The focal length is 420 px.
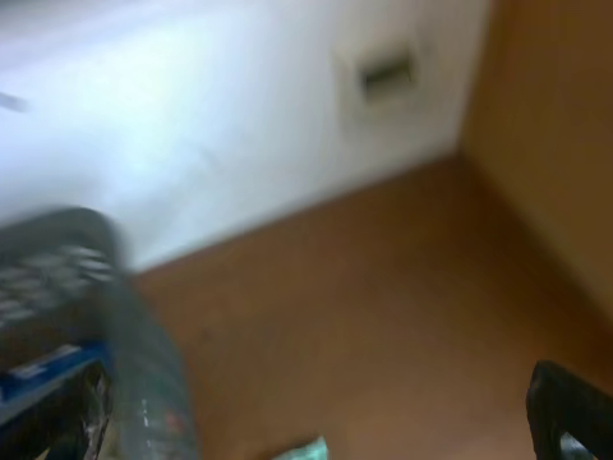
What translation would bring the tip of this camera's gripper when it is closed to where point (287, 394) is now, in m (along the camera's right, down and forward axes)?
(-0.027, 0.181, 0.449)

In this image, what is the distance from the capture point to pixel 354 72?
1.678 feet

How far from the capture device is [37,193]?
48.7 cm

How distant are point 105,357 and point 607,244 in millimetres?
636

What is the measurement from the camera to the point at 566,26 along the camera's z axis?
45.8 centimetres

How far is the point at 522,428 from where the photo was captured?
49.1cm

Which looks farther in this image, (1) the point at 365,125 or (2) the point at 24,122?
(1) the point at 365,125

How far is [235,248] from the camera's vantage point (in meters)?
0.668

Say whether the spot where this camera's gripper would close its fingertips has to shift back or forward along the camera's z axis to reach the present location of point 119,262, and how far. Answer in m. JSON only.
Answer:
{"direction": "forward", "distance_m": 0.254}

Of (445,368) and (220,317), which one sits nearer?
(445,368)

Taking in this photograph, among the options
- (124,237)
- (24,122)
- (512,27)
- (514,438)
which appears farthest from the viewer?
(124,237)

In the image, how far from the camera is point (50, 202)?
0.504 m

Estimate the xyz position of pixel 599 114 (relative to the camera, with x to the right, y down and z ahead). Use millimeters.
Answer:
(337, -133, 458)

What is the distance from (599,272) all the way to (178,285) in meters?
0.605

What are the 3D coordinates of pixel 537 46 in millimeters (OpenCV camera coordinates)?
(290, -231, 506)

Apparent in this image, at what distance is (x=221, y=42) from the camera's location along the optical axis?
426 mm

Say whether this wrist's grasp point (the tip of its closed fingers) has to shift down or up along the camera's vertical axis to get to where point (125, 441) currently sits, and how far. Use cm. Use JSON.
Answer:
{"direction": "down", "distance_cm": 10.3}

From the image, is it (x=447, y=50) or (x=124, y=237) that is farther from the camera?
(x=124, y=237)

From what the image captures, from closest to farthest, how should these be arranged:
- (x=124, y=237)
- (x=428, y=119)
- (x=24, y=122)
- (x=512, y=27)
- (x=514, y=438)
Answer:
1. (x=24, y=122)
2. (x=514, y=438)
3. (x=512, y=27)
4. (x=124, y=237)
5. (x=428, y=119)

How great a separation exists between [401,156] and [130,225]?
443mm

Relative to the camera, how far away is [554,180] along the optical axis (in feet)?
1.835

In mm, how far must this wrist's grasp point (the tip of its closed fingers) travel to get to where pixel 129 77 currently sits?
415

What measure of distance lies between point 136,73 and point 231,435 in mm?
436

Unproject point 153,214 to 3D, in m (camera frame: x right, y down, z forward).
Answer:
(-0.213, -0.022, 0.588)

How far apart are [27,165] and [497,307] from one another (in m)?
0.609

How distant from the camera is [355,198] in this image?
69.6 centimetres

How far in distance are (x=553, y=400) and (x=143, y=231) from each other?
0.600 m
